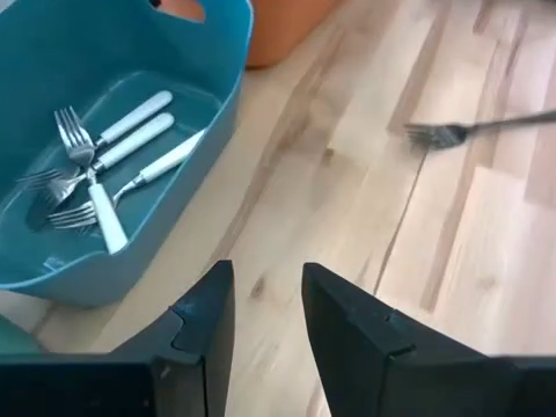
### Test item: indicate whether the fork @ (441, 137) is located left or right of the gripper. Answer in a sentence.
For the fork @ (441, 137), it's right.

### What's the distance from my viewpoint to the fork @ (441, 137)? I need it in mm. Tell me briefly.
Estimated at 359mm.

